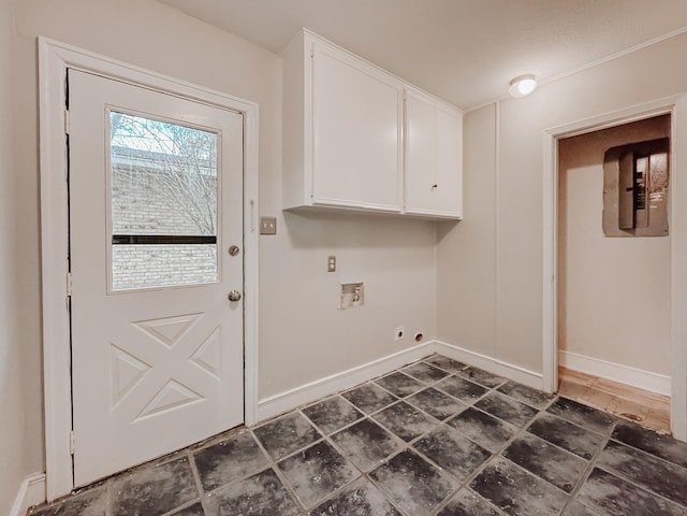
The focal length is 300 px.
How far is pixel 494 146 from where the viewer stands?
2.67 metres

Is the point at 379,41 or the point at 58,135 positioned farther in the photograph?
the point at 379,41

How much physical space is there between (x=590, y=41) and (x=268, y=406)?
3.15 meters

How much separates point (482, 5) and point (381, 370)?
2641 millimetres

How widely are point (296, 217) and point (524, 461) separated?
198 centimetres

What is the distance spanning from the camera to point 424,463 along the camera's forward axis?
161 centimetres

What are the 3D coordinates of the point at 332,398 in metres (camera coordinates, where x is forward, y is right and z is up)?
(2.30, -0.09, -1.08)

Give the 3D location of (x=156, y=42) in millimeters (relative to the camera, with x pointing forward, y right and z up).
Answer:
(1602, -1003, 1153)

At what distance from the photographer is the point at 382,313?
2.74 meters

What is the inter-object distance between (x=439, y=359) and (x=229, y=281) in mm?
2255

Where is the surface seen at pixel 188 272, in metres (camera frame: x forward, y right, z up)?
(1.73, -0.90, -0.08)

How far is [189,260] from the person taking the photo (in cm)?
173

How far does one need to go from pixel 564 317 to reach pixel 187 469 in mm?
3406

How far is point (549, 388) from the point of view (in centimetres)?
237

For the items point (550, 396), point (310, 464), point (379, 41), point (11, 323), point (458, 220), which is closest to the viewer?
point (11, 323)

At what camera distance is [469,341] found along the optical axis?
9.60ft

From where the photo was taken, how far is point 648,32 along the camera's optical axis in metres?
1.80

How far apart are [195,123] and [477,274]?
2573 mm

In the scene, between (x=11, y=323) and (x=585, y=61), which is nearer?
(x=11, y=323)

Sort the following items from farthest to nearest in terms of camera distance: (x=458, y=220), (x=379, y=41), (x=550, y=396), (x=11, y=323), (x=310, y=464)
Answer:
(x=458, y=220) > (x=550, y=396) > (x=379, y=41) > (x=310, y=464) > (x=11, y=323)

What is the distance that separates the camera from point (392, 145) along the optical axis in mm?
2273

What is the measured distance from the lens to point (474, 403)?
7.27 ft

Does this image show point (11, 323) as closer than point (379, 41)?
Yes
